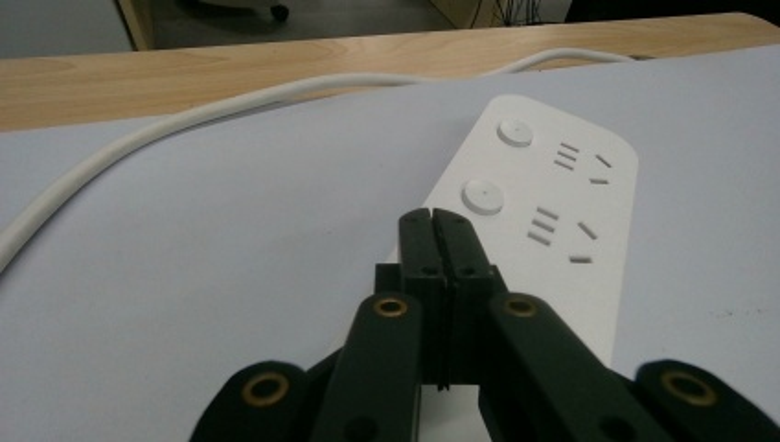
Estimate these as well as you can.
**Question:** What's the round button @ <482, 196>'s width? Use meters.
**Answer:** 0.014 meters

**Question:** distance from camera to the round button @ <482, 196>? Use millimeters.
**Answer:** 137 millimeters

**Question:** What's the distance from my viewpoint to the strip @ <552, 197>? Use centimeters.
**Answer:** 14.3 centimeters

